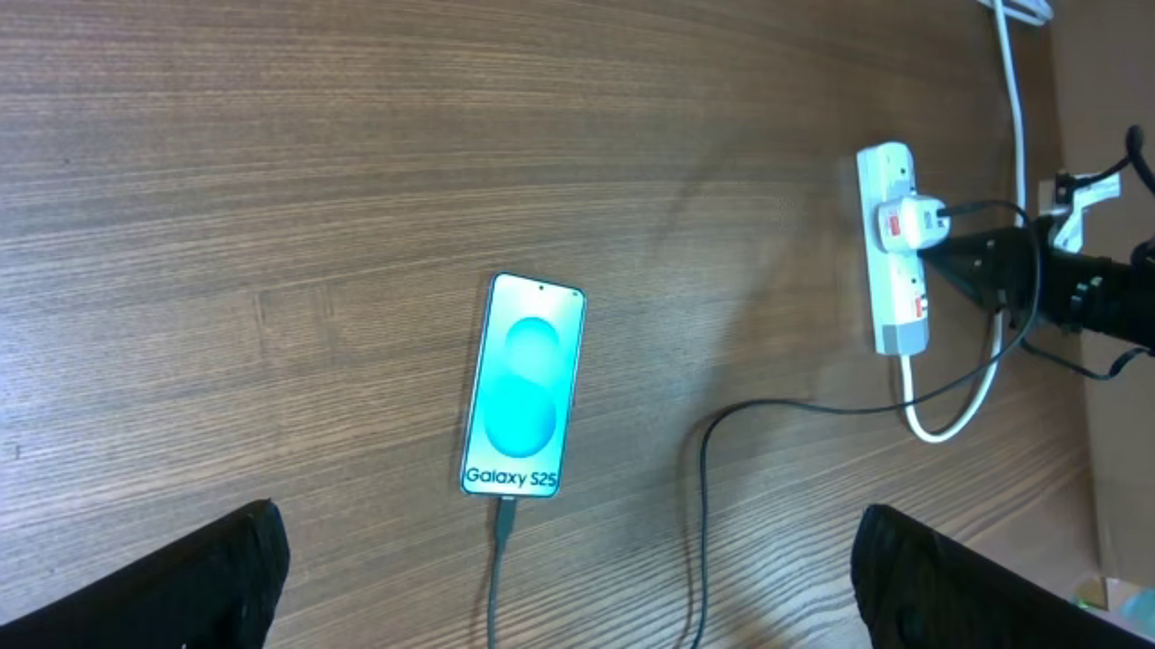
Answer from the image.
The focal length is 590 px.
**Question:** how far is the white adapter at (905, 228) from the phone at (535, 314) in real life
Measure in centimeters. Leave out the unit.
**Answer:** 35.4

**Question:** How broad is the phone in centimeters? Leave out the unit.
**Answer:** 6.8

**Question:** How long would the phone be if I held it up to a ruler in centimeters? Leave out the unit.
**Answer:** 14.4

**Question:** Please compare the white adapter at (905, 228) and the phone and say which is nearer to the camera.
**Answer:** phone

